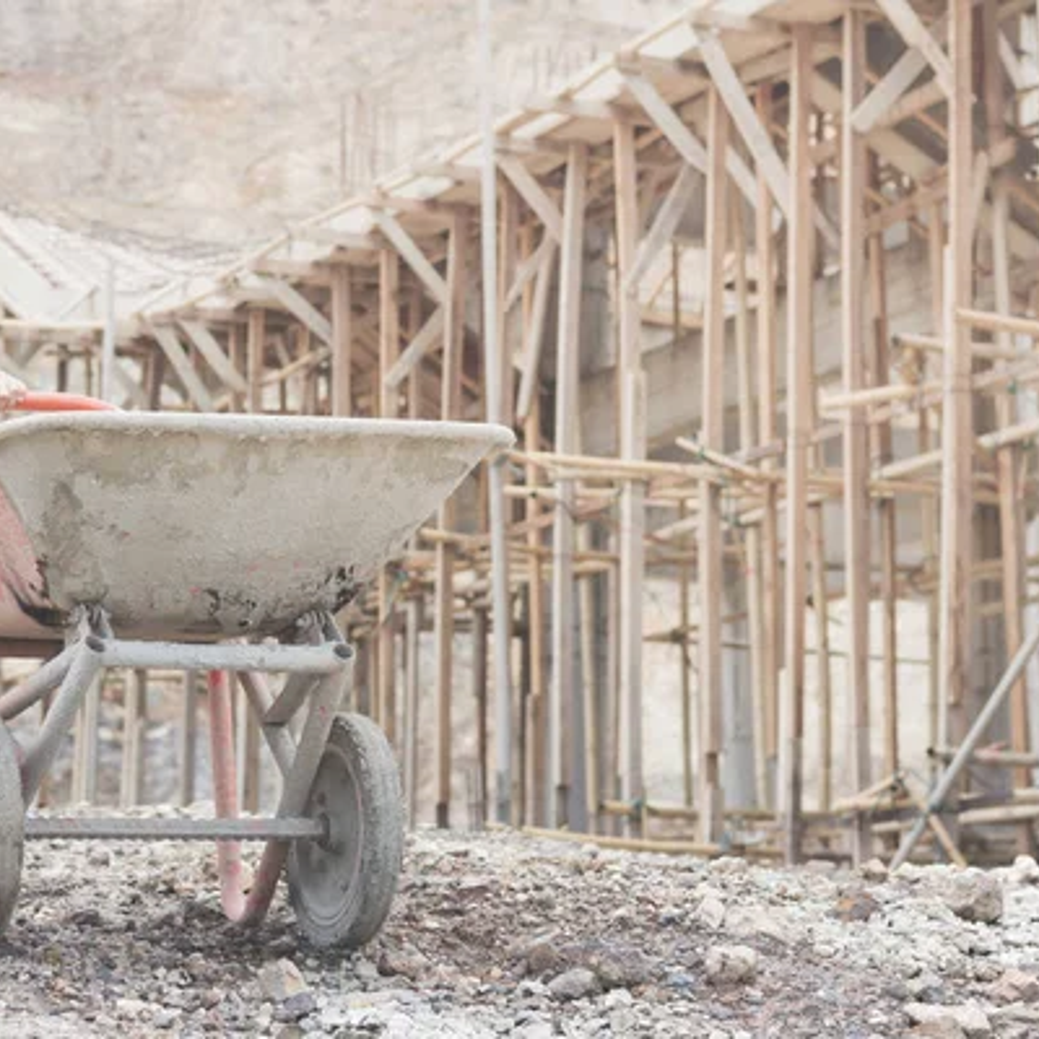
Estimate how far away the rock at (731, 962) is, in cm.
464.5
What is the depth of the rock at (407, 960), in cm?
472.3
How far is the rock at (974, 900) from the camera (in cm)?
544.9
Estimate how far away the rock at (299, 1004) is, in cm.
432.4
